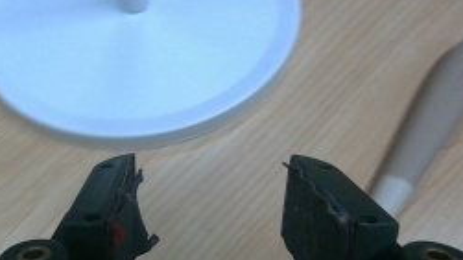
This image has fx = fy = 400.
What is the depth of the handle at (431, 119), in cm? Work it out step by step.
Real span: about 2.5 cm
Edges: (411, 106), (451, 132)
Span in the image = sqrt((451 - 411)^2 + (132 - 106)^2) = 48 px
Distance = focal length * real span / span in the image = 400 * 2.5 / 48 = 20.8 cm
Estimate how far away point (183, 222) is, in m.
0.201
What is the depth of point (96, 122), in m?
0.219
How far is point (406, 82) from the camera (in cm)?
23.4
